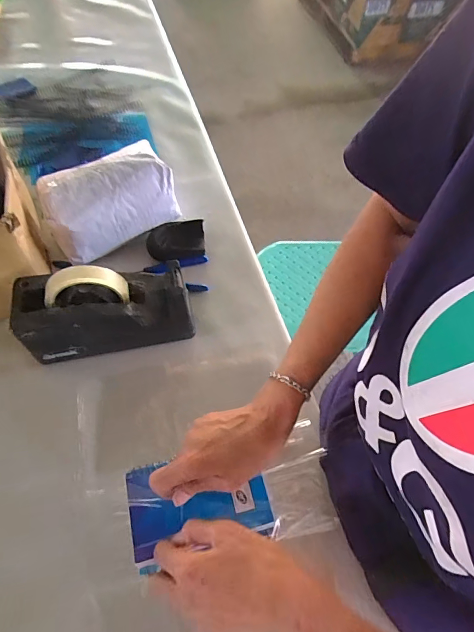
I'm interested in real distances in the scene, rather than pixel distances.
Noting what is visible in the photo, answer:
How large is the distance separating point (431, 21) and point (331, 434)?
2.324 metres

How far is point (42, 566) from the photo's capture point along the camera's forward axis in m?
0.411

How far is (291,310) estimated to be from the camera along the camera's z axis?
862mm

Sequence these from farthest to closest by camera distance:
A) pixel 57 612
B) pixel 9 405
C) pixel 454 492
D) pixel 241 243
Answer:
pixel 241 243
pixel 9 405
pixel 57 612
pixel 454 492

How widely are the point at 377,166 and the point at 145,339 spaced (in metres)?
0.336

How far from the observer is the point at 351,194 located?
1672 mm

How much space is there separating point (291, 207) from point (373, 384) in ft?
4.787

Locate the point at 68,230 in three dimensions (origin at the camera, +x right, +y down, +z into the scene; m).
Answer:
(-0.221, -0.111, 0.530)

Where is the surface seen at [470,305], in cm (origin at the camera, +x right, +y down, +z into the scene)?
(11.9, -0.5, 20.6)

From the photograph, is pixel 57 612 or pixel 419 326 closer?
pixel 419 326

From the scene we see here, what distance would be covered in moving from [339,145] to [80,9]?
3.682 ft

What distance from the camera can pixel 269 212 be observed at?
1.650m

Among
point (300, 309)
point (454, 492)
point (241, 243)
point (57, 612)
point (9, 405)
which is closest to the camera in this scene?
point (454, 492)

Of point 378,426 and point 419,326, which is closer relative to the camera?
point 419,326

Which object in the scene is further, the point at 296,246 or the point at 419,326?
the point at 296,246

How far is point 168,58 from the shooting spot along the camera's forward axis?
860 millimetres

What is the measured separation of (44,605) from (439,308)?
0.448 meters

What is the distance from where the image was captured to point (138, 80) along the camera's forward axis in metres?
0.839

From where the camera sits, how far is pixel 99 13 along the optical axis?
97.0 cm

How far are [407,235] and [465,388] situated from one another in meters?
0.177

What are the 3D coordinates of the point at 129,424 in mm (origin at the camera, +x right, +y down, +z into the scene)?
(-125, 127, 475)

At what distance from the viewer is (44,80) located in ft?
2.674

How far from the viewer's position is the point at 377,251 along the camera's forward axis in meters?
0.357
